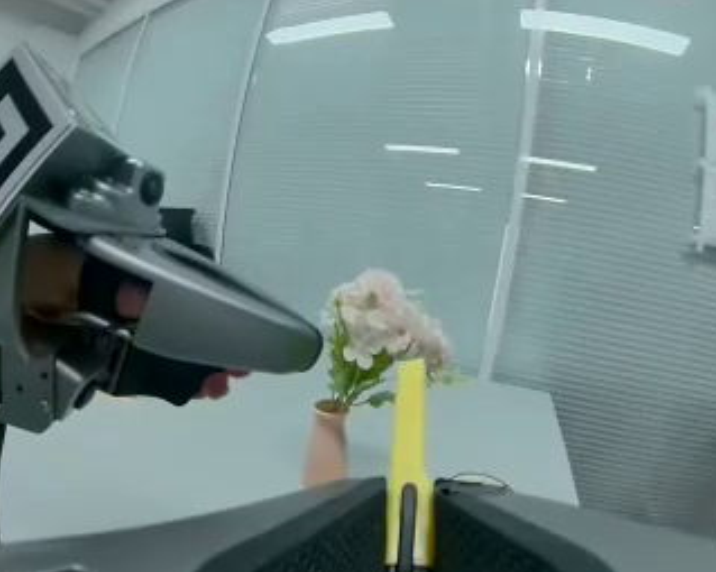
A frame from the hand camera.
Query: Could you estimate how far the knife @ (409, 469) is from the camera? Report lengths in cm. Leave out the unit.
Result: 11.3
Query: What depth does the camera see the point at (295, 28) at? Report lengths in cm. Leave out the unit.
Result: 123.7
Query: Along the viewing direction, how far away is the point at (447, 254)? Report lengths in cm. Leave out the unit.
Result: 100.1
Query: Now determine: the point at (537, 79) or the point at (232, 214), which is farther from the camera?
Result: point at (232, 214)
